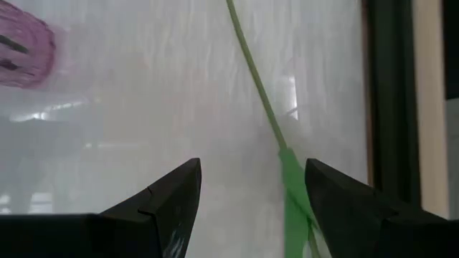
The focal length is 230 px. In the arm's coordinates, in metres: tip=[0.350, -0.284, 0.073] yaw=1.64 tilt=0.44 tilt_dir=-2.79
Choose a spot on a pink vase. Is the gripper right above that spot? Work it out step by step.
Pink vase: at (26, 67)
Where the gripper would land: (258, 160)
Offset right in the image ≈ -0.192 m
Offset up in the image ≈ 0.076 m
Image right, in the arm's axes = (cos(yaw), sin(yaw)) = (cos(1.64), sin(1.64)) = (-0.069, 0.998)
Image up, in the arm's axes = (-sin(yaw), cos(yaw)) = (-0.998, -0.069)
Move = offset right × image right + offset up × image up = -0.192 × (-0.069, 0.998) + 0.076 × (-0.998, -0.069) = (-0.063, -0.197) m
Goal = tip + move = (0.350, -0.284) + (-0.063, -0.197) = (0.287, -0.481) m
Distance to move = √((-0.063)² + (-0.197)²) = 0.207 m
Lined up (within 0.02 m)? 0.207 ≥ 0.02, so no
